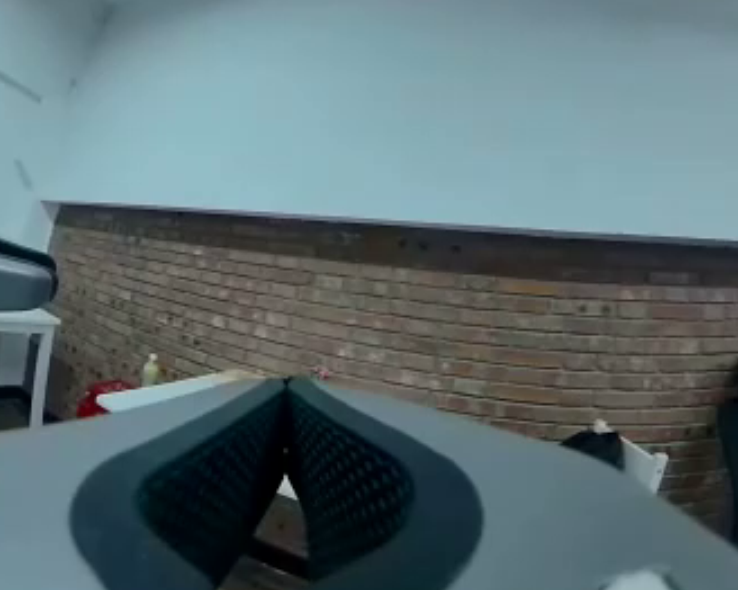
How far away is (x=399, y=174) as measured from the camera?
3.767 ft

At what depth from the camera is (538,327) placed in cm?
117.8

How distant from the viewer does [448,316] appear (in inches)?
48.58

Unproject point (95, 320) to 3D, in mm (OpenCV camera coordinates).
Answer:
(-1500, 217, 1545)

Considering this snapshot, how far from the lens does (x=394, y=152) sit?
1156mm

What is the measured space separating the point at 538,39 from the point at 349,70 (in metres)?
0.777

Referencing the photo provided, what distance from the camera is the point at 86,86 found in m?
1.576

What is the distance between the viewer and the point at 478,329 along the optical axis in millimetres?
1214

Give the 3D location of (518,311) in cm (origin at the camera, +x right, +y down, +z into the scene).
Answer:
(51.8, 6.9, 119.2)

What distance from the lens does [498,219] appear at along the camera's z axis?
1083 mm

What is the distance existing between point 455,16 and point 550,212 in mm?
889

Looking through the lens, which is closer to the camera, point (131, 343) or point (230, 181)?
point (230, 181)

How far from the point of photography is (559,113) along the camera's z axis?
1055mm

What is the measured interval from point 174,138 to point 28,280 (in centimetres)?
164.1

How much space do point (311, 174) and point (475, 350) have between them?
0.866 metres

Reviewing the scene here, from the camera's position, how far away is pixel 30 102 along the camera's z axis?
132.8cm

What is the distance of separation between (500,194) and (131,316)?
1752mm

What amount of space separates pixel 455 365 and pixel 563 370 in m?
0.371

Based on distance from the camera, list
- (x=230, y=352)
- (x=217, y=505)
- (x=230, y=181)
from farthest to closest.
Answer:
(x=230, y=352), (x=230, y=181), (x=217, y=505)

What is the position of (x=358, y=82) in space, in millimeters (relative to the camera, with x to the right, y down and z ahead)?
(-12, -841, 1194)

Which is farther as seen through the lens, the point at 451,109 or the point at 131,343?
the point at 131,343

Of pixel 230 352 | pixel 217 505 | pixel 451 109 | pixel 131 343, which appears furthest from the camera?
pixel 131 343

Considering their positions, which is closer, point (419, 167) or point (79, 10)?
point (419, 167)
